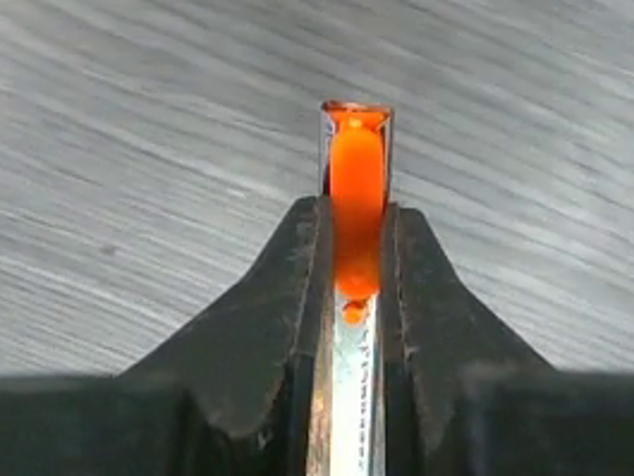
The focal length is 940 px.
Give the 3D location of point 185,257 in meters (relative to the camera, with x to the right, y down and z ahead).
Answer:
(-0.027, 0.003, 0.195)

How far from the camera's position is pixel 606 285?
192 millimetres

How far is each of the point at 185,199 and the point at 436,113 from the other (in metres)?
0.053

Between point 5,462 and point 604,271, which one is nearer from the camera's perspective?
point 5,462

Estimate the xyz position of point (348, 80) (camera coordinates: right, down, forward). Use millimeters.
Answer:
(6, -30, 175)

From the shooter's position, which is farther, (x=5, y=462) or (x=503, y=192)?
(x=503, y=192)

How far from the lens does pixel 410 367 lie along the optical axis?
87 millimetres

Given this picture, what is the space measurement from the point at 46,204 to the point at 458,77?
0.085 metres

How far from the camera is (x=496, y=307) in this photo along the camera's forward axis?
0.643 ft

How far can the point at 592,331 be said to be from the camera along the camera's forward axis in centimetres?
19.8

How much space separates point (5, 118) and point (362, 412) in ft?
0.287

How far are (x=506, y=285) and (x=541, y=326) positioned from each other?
0.041 ft

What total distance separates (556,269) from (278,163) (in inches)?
2.37

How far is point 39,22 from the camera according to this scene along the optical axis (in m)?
0.173

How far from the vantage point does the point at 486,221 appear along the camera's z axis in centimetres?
18.7

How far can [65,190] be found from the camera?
18.9 centimetres

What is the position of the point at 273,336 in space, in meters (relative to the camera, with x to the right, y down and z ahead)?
(-0.004, 0.009, 0.095)

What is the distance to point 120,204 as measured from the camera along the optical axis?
0.623 ft

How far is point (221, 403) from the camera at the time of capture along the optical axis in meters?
0.075

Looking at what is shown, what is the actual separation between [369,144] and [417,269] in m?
0.033
